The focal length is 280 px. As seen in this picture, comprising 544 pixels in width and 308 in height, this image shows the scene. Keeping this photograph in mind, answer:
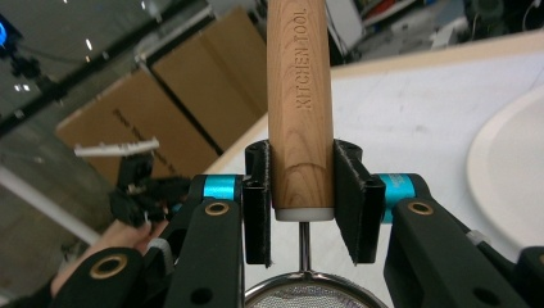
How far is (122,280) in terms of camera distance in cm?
4.8

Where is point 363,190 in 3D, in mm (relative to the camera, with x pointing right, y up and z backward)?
(22, -9, -68)

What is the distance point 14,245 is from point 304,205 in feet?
9.27

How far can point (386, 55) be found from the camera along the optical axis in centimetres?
205.1

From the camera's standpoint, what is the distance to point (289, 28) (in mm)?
96

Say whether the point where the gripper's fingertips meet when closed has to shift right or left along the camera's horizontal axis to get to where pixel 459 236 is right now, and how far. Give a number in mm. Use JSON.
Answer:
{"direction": "right", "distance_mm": 29}

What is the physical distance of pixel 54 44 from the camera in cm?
206.5

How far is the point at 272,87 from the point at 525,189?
0.19 metres

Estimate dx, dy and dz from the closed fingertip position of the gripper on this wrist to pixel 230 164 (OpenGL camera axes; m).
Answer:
(-0.089, -0.015, -0.425)

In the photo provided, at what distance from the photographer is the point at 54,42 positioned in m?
2.06

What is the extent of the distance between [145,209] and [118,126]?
166.5cm

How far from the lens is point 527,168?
19.1 centimetres

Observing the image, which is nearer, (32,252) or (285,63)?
(285,63)

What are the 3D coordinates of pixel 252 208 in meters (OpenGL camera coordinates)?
(-0.005, -0.014, -0.070)

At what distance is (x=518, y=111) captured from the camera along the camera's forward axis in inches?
9.12

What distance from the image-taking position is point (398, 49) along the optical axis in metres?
2.02

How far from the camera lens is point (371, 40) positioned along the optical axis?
249.2 centimetres

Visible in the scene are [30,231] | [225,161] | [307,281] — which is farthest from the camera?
[30,231]

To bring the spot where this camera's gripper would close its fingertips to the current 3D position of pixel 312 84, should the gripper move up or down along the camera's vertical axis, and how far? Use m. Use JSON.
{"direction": "up", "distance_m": 0.029}

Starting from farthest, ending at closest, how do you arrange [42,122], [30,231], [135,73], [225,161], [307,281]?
[30,231] > [42,122] > [135,73] > [225,161] > [307,281]

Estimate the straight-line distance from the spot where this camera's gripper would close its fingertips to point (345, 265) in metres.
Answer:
0.16

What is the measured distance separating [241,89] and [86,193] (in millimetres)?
1447

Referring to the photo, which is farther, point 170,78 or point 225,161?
point 170,78

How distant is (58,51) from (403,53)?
2528mm

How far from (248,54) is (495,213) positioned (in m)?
2.08

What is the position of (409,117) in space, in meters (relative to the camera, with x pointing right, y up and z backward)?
(0.164, 0.043, -0.330)

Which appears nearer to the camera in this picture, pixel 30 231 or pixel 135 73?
pixel 135 73
